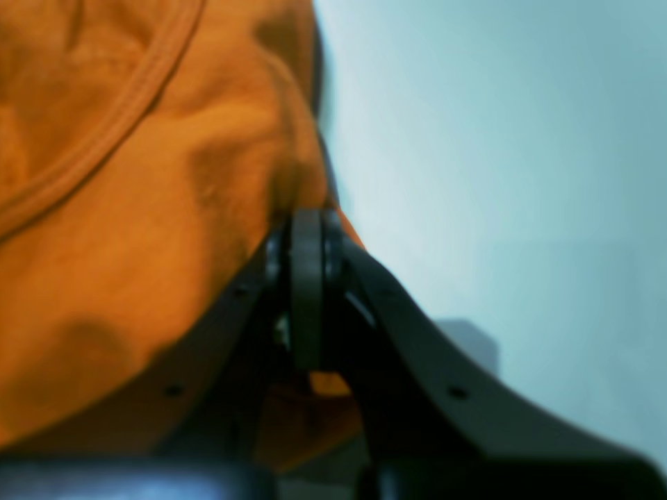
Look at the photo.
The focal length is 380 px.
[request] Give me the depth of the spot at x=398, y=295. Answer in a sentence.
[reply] The camera is 3.3 inches from the spot at x=398, y=295.
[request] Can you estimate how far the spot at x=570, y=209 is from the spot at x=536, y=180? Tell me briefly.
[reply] Estimated: 0.6 inches.
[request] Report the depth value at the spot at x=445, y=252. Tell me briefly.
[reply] Estimated at 5.9 inches.
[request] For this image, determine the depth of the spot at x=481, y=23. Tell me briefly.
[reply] About 5.9 inches.
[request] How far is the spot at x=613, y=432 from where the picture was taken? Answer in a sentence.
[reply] The depth is 5.7 inches.
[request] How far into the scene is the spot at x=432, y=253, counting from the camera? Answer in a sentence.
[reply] The spot at x=432, y=253 sits about 5.9 inches away.
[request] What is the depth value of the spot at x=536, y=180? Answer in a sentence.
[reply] It's 5.9 inches away.
